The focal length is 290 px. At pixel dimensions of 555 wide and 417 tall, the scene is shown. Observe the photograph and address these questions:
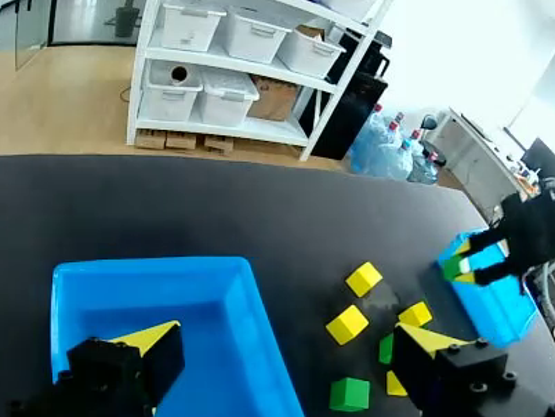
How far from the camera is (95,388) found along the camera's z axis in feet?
0.178

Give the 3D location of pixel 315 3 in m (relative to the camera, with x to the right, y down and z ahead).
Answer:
(0.181, -1.037, 1.192)

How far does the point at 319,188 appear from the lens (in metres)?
0.495

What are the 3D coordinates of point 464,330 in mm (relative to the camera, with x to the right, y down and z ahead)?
(316, 204, 385)

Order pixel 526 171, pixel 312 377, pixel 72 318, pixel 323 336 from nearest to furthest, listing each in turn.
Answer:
1. pixel 72 318
2. pixel 312 377
3. pixel 323 336
4. pixel 526 171

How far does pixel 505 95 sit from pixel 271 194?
3.652m

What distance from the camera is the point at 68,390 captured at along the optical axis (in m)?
0.051

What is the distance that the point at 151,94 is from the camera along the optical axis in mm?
1287

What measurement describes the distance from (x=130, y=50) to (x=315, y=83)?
6.480 feet

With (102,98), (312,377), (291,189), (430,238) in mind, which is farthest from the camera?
(102,98)

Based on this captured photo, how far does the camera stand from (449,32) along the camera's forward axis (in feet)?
6.244

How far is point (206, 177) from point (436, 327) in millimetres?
415

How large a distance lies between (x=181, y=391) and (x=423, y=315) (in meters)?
0.311

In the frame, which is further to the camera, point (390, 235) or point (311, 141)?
point (311, 141)

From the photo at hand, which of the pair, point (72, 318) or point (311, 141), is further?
point (311, 141)

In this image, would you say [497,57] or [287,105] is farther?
[497,57]

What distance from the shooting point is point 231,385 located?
0.756 feet

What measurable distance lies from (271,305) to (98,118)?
1731mm

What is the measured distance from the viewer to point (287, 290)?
33.0 cm

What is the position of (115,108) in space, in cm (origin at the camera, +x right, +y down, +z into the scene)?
(-105.4, -65.8, 160.0)

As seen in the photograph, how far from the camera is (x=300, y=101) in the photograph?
6.224 ft

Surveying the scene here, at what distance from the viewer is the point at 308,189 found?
0.481 m

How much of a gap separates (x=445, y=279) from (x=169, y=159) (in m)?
0.513
